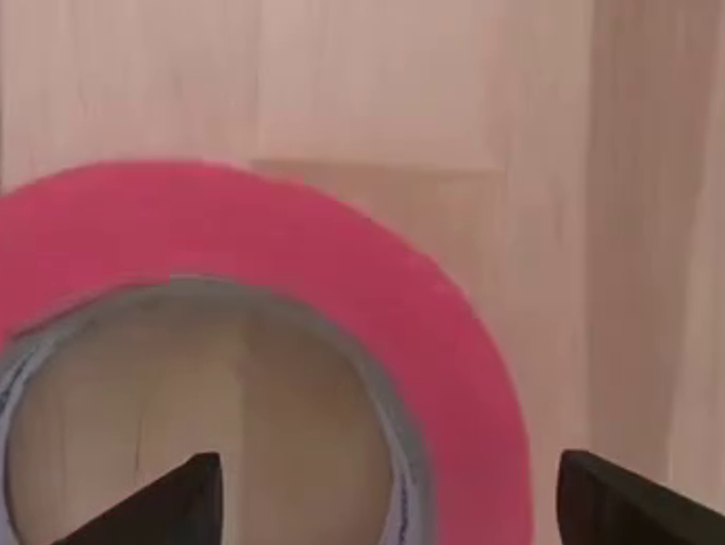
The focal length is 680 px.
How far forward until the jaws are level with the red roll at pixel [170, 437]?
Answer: about 0.026 metres
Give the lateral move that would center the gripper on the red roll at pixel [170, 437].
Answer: left: 0.043 metres
